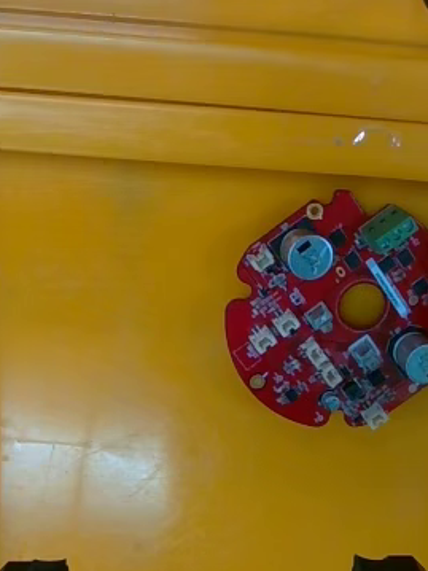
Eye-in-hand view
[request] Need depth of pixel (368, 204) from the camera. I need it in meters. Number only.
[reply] 0.234
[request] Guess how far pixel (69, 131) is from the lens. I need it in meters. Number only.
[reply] 0.164
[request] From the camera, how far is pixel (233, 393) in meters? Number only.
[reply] 0.264
